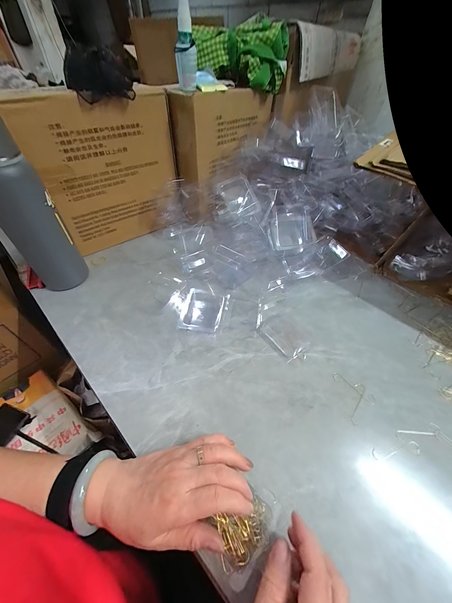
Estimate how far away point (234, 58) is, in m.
0.445
